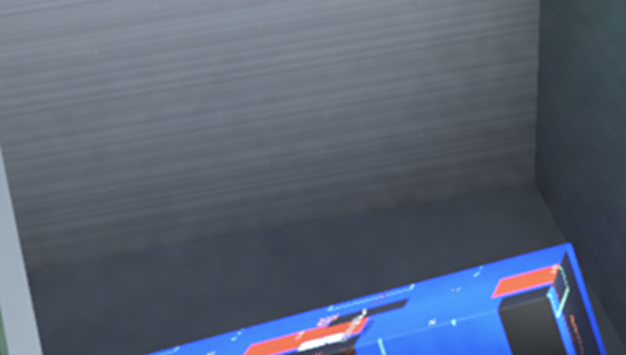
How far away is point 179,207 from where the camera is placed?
1067 millimetres

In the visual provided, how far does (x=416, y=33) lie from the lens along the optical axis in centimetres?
104.0

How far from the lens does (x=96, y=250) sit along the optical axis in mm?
1070

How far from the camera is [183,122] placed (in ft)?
3.404

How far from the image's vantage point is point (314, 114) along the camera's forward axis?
1.053 m

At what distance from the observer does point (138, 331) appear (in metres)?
1.028

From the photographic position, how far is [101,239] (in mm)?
1067

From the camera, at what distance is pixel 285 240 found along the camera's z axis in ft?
3.546

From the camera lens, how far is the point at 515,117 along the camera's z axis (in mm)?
1084
